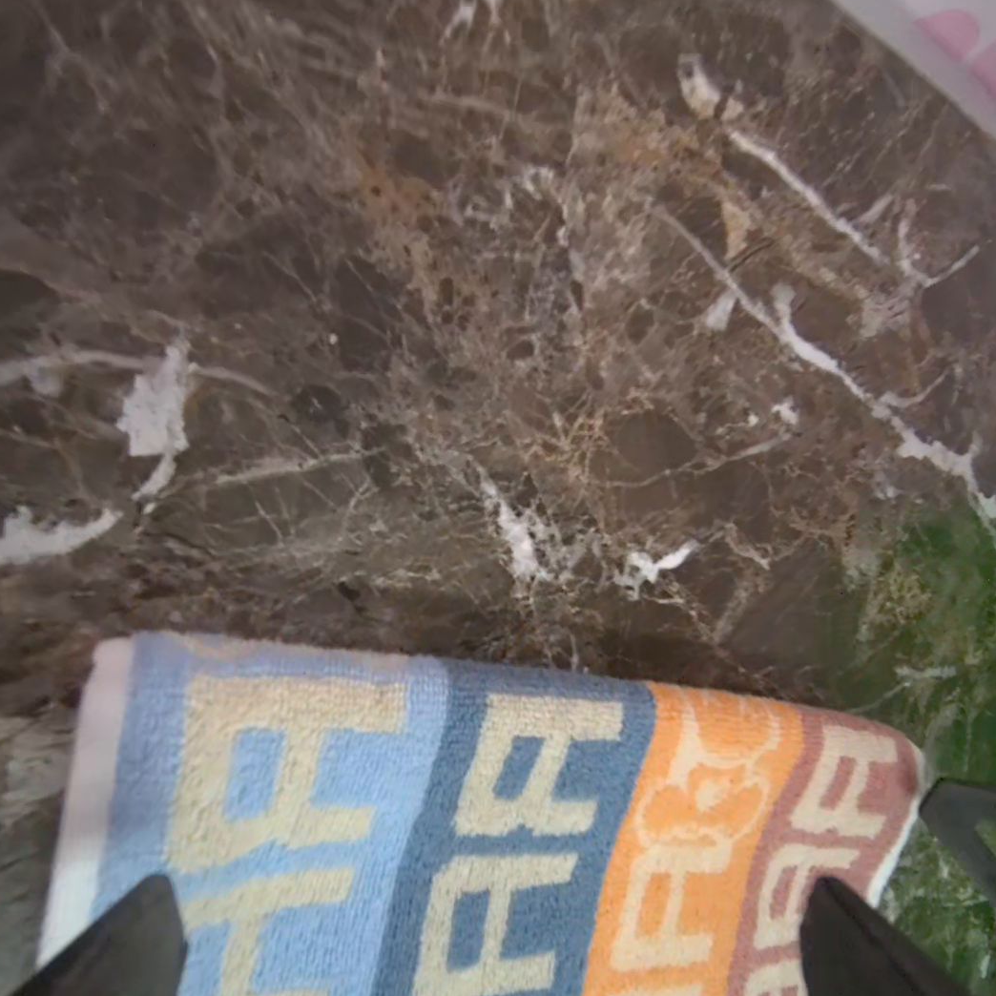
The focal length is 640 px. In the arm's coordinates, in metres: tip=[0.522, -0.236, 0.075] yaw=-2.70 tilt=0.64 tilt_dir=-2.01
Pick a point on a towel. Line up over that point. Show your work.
Towel: pixel (492, 868)
Where the gripper would land: (366, 795)
Offset right in the image ~ 0.032 m
Offset up in the image ~ -0.025 m
Image right, in the arm's axes = (cos(yaw), sin(yaw)) = (cos(-2.70), sin(-2.70)) = (-0.904, -0.427)
Image up, in the arm's axes = (-sin(yaw), cos(yaw)) = (0.427, -0.904)
Move = offset right * image right + offset up * image up = 0.032 * (-0.904, -0.427) + (-0.025) * (0.427, -0.904) = (-0.040, 0.009) m
New position = tip + move = (0.522, -0.236) + (-0.040, 0.009) = (0.482, -0.227) m
Distance to move = sqrt((-0.040)**2 + 0.009**2) = 0.041 m
Lined up already (within 0.02 m)? 0.041 >= 0.02, so no
